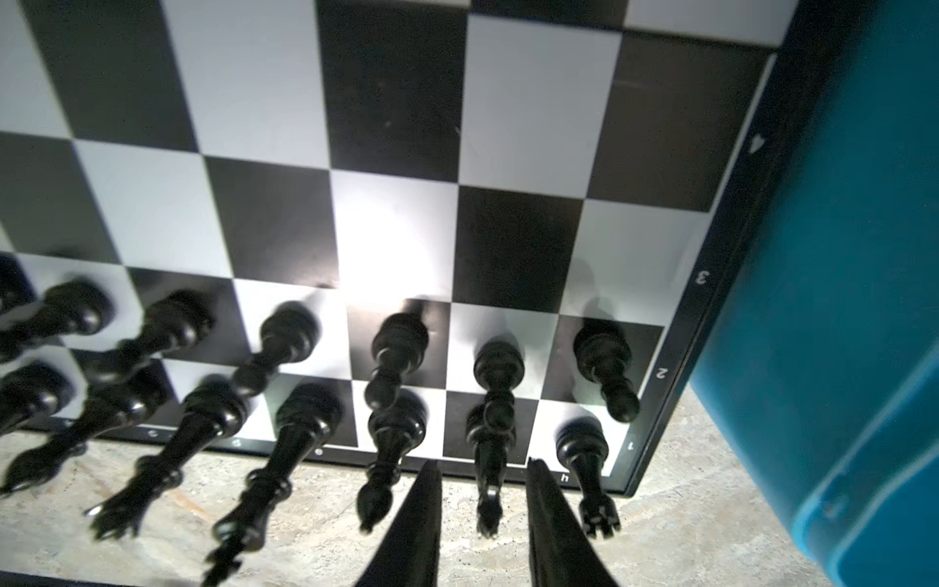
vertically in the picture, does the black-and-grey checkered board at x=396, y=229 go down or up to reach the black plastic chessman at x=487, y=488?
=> Down.
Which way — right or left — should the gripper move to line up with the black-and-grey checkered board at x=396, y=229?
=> Left.
